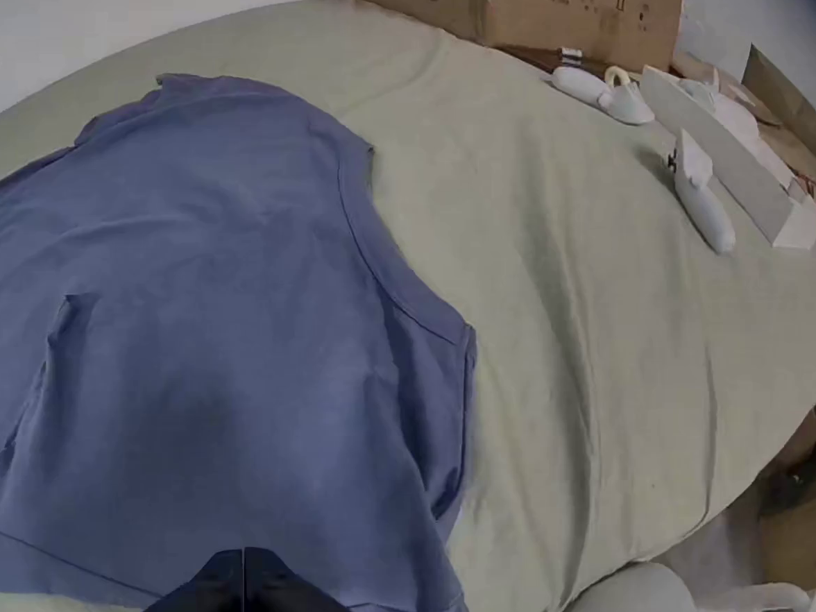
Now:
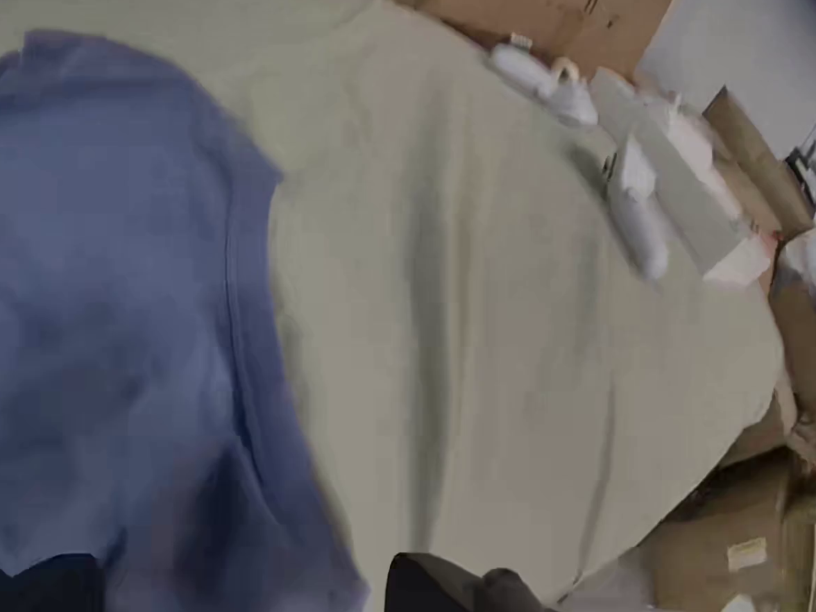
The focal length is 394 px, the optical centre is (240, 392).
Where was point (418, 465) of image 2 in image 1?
[571, 414]
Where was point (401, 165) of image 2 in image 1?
[511, 191]
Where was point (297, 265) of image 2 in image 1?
[458, 276]
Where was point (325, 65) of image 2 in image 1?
[427, 112]
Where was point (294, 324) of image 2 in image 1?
[466, 319]
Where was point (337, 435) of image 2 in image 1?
[512, 396]
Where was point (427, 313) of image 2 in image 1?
[556, 303]
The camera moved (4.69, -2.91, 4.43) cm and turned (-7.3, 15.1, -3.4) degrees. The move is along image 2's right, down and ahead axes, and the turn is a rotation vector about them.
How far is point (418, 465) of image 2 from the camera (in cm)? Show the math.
In image 1: (571, 414)
Lens distortion: too large to triangulate
Depth by eye ≈ 13.4 cm
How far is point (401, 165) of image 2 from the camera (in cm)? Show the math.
In image 1: (511, 191)
Lens distortion: too large to triangulate
Depth by eye ≈ 18.8 cm
